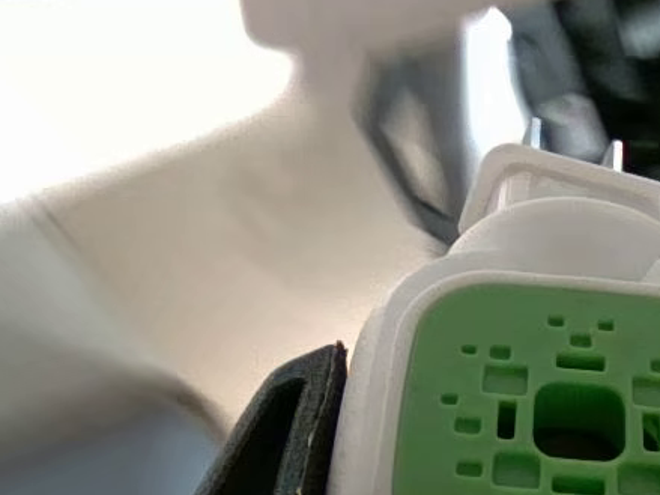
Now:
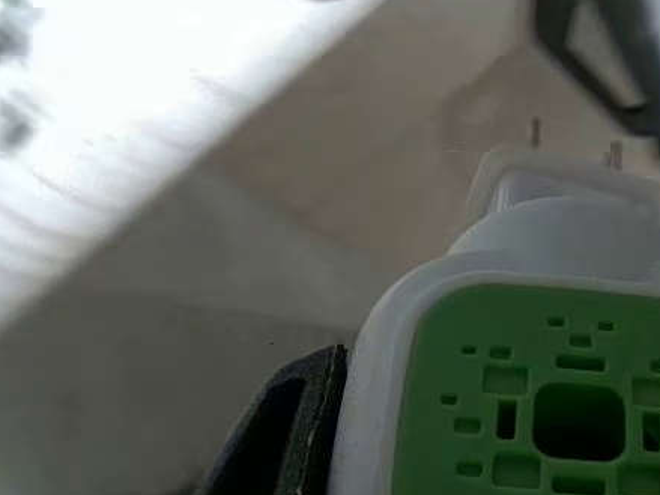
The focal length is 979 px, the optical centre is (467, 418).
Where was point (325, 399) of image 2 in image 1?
on the gripper
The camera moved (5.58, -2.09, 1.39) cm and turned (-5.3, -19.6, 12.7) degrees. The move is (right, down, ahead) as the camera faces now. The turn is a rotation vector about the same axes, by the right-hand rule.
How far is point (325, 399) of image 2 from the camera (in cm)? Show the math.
In image 1: it moves with the camera, so can't triangulate
Depth ~ 11.7 cm
